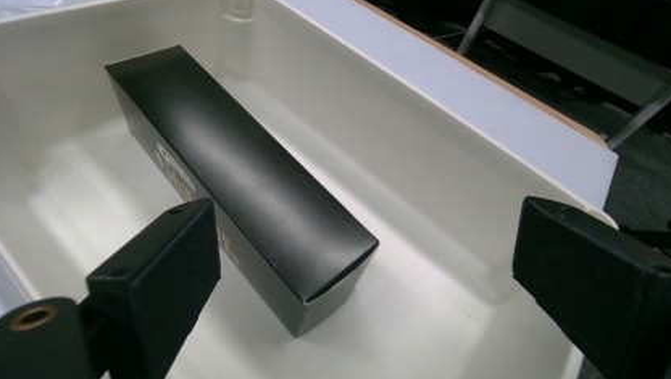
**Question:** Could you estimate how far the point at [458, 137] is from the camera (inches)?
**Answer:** 8.3 in.

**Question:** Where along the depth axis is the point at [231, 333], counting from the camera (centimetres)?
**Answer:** 18.5 cm.

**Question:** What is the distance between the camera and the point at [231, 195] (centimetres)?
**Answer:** 16.8 cm.

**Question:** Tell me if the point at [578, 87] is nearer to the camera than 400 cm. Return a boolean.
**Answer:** True

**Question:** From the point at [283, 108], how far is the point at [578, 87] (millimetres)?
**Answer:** 2349 mm.

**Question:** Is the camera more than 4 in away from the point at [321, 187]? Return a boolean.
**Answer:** True

